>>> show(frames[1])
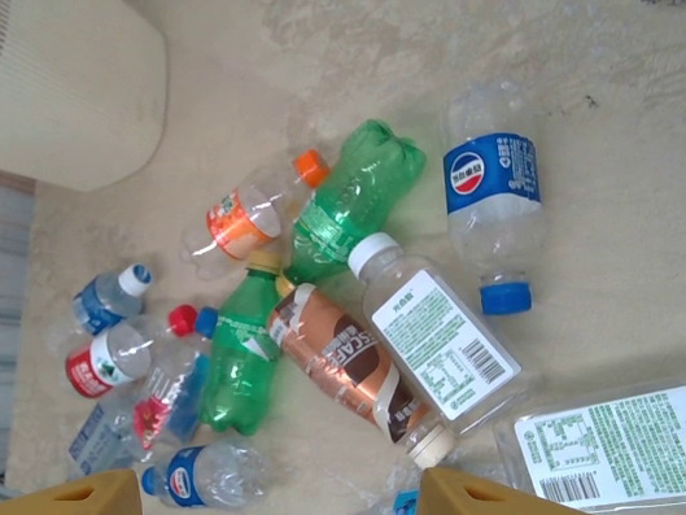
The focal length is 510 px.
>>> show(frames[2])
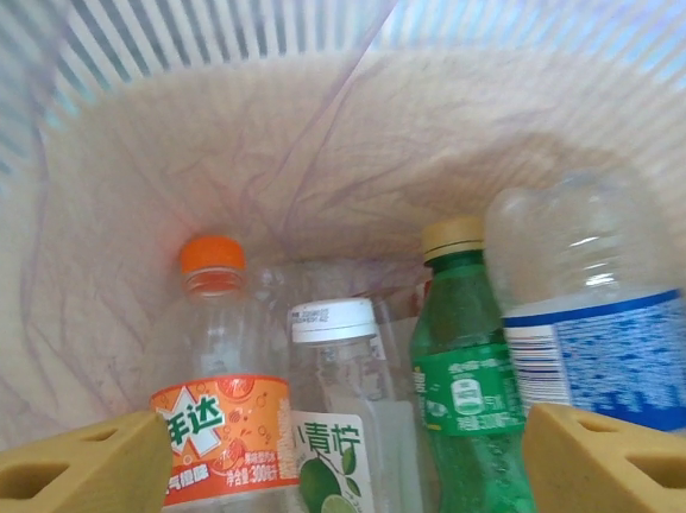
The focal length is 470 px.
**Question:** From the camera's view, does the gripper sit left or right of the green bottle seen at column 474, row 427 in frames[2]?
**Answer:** Left.

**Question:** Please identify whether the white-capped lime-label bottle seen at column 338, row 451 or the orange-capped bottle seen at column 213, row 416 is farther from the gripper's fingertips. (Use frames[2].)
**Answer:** The white-capped lime-label bottle.

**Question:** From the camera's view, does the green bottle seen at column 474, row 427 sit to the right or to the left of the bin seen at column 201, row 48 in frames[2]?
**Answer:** Right.

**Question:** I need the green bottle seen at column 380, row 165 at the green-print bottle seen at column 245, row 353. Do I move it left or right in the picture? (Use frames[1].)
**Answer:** Left.

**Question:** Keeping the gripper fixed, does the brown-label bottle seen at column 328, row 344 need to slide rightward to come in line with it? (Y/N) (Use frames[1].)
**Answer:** N.

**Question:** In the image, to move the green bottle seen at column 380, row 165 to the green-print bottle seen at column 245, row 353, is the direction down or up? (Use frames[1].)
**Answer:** Down.

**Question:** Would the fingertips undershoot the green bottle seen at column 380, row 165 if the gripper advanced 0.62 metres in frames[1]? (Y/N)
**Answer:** N.

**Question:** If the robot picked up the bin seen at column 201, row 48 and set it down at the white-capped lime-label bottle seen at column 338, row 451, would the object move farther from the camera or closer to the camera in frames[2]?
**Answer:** Farther.

